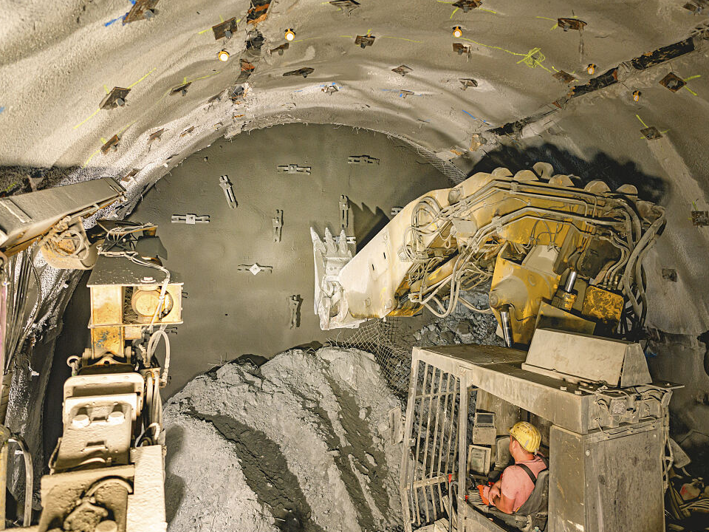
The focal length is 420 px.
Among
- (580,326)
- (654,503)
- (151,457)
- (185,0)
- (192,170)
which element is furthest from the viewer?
(192,170)

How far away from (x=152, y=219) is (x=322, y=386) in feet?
12.5

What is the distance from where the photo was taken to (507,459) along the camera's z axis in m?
4.68

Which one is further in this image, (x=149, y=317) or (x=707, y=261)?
(x=707, y=261)

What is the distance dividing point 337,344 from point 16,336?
5.03 m

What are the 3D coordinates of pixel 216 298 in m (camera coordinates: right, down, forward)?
(-2.32, 0.54, 7.18)

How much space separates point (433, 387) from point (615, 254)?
7.68 ft

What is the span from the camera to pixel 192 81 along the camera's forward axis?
155 inches

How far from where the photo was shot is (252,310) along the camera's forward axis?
7369 millimetres

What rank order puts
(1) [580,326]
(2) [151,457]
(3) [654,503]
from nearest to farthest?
(2) [151,457] < (3) [654,503] < (1) [580,326]

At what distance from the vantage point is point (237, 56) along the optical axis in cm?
391

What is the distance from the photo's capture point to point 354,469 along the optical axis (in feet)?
18.3

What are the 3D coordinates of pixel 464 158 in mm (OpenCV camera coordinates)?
(2038, -1994, 7731)

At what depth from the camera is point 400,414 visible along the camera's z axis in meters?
5.36

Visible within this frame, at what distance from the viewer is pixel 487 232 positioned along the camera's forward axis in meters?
3.85

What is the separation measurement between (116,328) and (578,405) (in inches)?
135

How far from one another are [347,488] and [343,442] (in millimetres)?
726

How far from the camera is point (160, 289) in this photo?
3311 mm

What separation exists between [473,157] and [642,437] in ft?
17.9

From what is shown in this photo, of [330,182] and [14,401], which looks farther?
[330,182]

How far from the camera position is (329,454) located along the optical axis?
5.54 m

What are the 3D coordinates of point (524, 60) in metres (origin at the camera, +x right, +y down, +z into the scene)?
(1.73, -2.08, 4.21)

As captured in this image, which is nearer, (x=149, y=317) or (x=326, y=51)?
(x=149, y=317)
